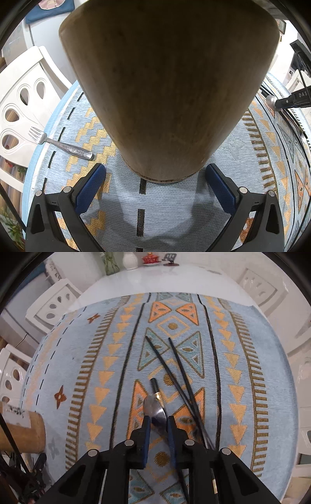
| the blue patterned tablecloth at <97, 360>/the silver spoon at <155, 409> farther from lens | the blue patterned tablecloth |
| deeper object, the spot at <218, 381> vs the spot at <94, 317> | the spot at <94, 317> |
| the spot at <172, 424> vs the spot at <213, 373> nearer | the spot at <172, 424> |
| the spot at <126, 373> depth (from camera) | 16.6 centimetres |
